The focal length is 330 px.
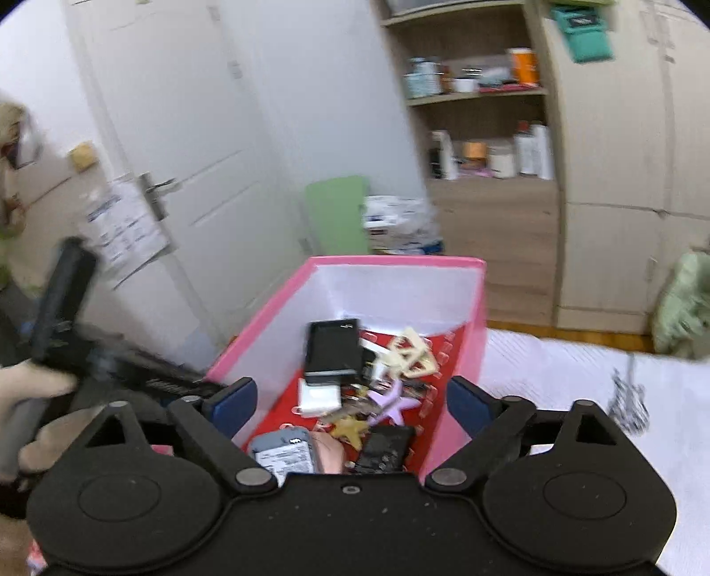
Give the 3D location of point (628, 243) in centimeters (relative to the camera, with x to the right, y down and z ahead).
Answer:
(93.5, -21.1, 79.0)

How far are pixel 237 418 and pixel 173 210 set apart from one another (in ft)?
4.23

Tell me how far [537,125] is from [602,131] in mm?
238

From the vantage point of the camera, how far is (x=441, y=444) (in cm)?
16.8

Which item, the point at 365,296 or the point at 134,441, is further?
the point at 365,296

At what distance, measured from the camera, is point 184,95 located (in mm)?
1066

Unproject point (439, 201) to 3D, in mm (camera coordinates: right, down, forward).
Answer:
(324, -374, 1100)

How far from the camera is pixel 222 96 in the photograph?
124.1 centimetres

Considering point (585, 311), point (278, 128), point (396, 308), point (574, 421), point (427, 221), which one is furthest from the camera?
point (278, 128)

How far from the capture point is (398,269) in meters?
0.34

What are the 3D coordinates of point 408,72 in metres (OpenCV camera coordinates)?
(0.203, -0.802, 0.902)

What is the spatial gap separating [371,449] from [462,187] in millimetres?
996

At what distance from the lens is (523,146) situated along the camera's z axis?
0.88 meters

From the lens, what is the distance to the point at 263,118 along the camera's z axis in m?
1.49

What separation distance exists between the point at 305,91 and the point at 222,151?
0.48 metres

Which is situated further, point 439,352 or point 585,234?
point 585,234

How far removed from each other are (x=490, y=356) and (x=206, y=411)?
31.1cm

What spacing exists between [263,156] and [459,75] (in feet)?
3.41

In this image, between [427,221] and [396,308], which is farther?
[427,221]

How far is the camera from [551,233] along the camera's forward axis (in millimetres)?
952

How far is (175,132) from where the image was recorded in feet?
3.54

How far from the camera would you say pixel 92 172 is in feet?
2.65

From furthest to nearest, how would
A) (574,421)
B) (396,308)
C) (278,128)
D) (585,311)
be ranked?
(278,128) > (585,311) > (396,308) > (574,421)
